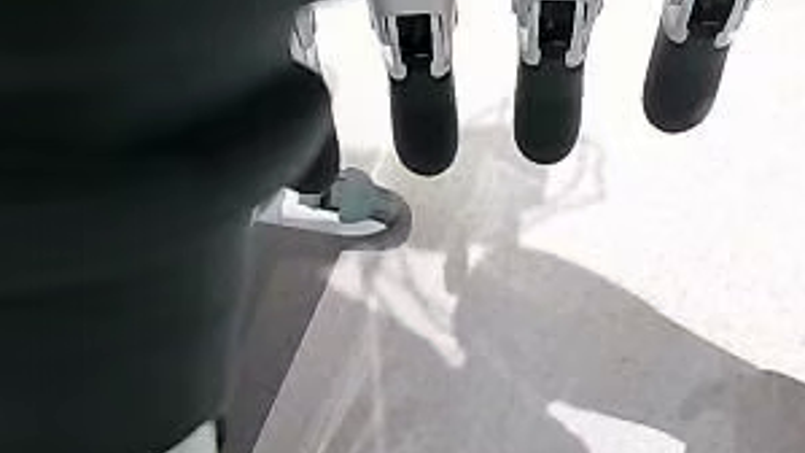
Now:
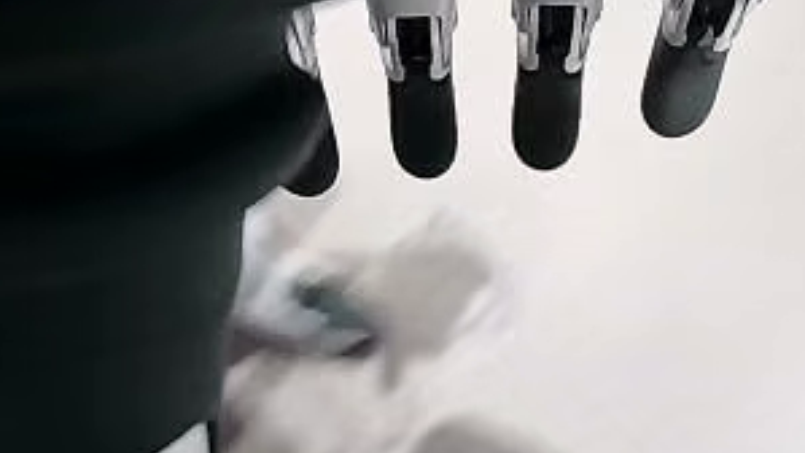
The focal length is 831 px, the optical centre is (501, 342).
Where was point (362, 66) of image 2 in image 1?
out of view
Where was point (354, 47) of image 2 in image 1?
out of view
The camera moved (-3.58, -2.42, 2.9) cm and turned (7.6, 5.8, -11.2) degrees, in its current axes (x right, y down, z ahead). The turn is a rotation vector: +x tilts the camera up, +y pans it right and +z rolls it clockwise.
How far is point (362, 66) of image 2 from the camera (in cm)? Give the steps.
Match in image 1: out of view, so can't triangulate
Depth by eye ≈ 84.5 cm
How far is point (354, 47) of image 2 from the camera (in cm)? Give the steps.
Match in image 1: out of view, so can't triangulate
Depth by eye ≈ 85.1 cm
